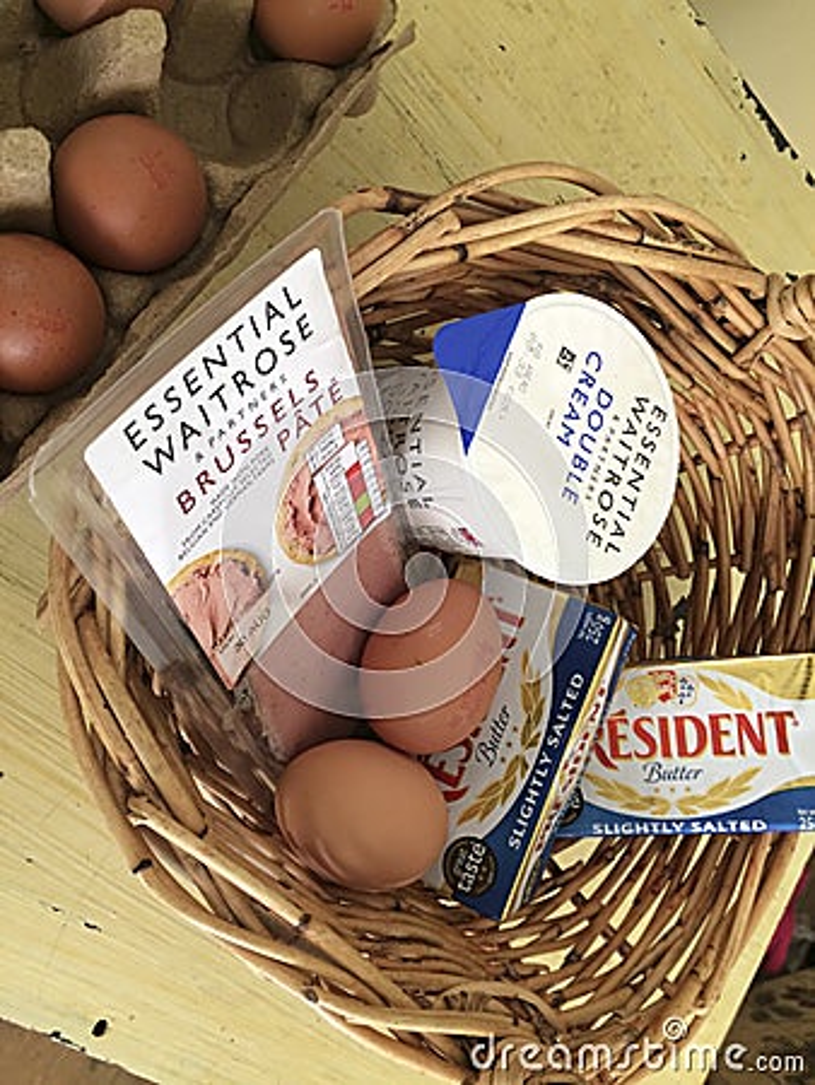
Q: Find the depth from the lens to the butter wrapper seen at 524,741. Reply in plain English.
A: The depth is 30.6 in.
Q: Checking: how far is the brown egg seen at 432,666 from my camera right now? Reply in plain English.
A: I'd say 29.8 in.
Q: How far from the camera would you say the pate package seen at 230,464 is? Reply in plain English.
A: Depth: 27.3 in.
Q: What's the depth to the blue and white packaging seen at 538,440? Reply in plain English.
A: 29.9 in.
